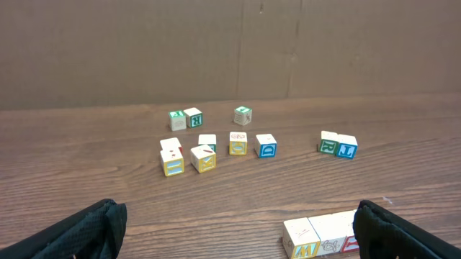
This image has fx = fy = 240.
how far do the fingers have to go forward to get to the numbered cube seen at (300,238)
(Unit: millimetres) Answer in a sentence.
In the pointing direction, the distance still to close between the jaws and the numbered cube seen at (300,238) is 100 millimetres.
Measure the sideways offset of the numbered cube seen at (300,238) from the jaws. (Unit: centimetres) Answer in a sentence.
Centering the tool tip on the numbered cube seen at (300,238) calls for a sideways translation of 7.3 centimetres right.
